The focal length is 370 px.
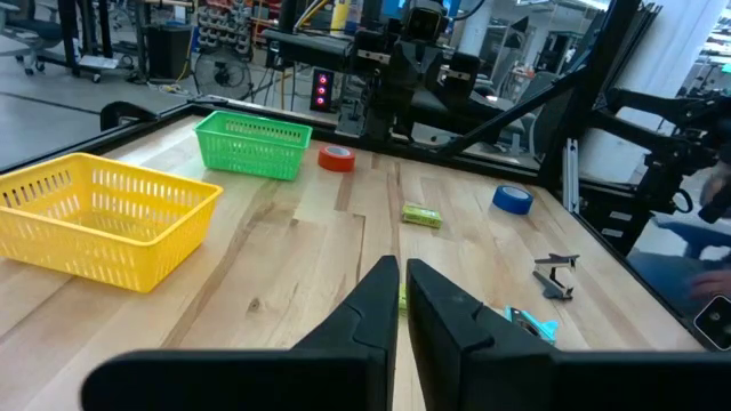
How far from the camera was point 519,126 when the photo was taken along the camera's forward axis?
0.840 metres

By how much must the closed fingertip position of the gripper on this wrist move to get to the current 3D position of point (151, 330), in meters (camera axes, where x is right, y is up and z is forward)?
(-0.175, -0.074, 0.169)

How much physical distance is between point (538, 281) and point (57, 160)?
0.536m

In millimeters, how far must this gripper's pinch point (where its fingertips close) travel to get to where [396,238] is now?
363

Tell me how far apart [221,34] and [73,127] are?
1493 mm

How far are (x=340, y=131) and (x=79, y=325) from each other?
21.72 inches

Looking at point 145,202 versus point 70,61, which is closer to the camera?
point 145,202

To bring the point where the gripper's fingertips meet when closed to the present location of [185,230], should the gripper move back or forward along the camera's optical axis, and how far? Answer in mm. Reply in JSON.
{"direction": "forward", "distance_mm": 215}

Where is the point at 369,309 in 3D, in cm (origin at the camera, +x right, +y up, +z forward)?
(0.0, -2.0, 7.2)

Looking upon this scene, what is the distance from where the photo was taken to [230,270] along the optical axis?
1.163ft

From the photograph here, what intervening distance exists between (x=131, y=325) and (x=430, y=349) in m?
0.285

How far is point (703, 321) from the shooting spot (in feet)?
1.432

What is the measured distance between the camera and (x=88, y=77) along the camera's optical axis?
9.607 ft

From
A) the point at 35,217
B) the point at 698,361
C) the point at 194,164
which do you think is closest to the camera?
the point at 698,361

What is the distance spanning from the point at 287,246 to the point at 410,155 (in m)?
0.400

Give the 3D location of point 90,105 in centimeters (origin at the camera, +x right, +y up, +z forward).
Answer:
(-190.5, 70.3, 250.6)

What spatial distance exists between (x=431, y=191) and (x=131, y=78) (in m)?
3.410

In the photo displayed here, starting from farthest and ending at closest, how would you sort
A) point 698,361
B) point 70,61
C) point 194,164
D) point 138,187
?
point 70,61 → point 194,164 → point 138,187 → point 698,361

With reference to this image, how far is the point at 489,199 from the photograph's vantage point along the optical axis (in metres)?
0.632

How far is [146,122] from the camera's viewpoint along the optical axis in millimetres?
596

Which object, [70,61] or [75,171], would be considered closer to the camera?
[75,171]

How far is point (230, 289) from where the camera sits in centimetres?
33.3

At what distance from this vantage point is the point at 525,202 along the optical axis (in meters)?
0.610

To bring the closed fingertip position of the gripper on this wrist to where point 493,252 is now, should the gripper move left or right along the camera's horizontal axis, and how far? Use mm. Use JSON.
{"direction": "right", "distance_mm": 157}

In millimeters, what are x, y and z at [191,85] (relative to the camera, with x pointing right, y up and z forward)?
(-1567, 1087, 3244)

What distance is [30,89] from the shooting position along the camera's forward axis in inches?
99.88

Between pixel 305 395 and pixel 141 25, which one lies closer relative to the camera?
pixel 305 395
